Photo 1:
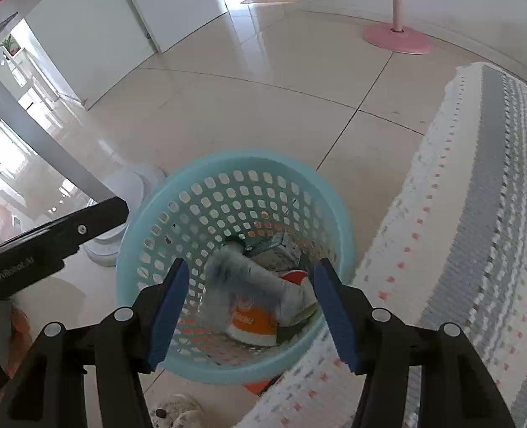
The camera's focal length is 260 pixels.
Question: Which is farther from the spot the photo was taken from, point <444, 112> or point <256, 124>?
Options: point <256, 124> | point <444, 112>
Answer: point <256, 124>

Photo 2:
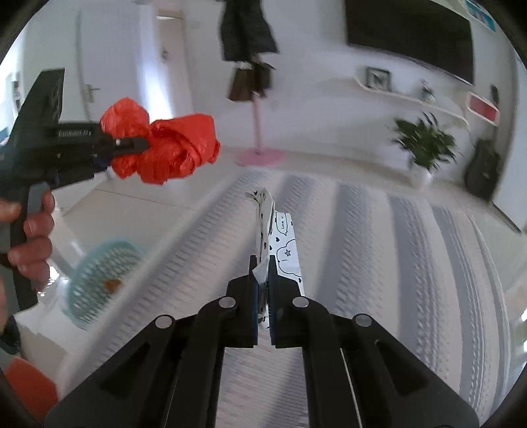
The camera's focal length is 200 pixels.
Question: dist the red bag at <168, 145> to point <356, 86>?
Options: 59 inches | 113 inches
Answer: 59 inches

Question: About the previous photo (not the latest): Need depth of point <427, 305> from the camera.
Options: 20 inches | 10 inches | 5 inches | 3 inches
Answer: 5 inches

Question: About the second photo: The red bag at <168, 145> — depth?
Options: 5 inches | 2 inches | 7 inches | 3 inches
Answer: 7 inches

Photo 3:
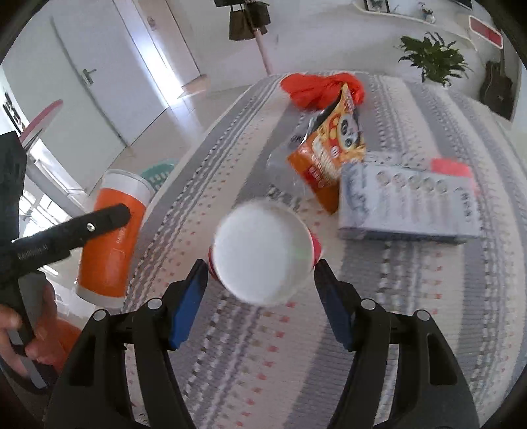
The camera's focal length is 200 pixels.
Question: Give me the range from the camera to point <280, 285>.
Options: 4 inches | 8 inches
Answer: 4 inches

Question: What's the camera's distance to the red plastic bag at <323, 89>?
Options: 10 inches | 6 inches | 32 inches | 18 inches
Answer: 10 inches

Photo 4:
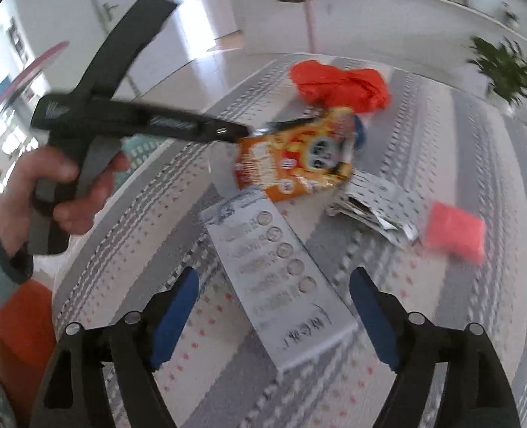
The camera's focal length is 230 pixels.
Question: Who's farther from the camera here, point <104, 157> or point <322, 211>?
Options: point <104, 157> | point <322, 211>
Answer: point <322, 211>

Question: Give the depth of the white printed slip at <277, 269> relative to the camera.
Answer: 6 inches

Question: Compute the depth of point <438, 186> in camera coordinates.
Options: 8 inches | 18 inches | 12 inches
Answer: 8 inches

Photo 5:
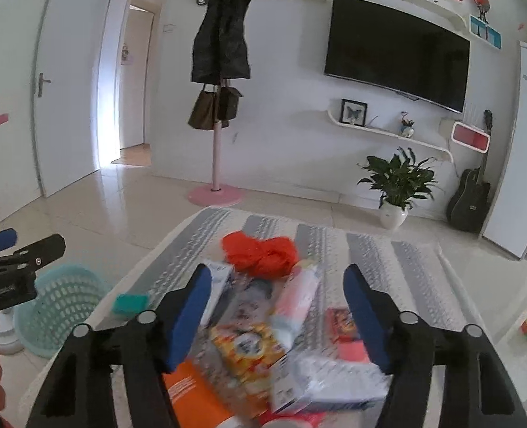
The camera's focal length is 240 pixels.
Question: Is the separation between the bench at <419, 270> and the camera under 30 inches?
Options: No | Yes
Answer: Yes

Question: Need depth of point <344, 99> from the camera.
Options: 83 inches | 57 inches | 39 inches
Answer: 57 inches

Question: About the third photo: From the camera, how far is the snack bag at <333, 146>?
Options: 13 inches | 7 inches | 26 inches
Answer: 7 inches

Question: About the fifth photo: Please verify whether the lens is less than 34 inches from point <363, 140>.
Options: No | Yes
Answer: No

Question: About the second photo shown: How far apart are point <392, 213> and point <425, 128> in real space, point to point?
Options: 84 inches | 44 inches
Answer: 44 inches

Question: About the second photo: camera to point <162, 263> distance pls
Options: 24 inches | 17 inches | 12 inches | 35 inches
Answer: 12 inches

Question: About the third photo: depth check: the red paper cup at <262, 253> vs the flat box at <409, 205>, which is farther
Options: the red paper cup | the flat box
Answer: the flat box

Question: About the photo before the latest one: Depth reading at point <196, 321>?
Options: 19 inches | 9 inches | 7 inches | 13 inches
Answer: 7 inches

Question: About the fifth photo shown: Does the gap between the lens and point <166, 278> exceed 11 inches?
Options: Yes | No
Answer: Yes

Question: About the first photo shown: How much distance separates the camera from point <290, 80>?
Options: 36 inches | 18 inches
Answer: 36 inches

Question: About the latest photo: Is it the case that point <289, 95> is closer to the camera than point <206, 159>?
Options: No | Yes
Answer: Yes

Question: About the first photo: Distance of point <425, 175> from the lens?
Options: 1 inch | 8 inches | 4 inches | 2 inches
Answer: 8 inches

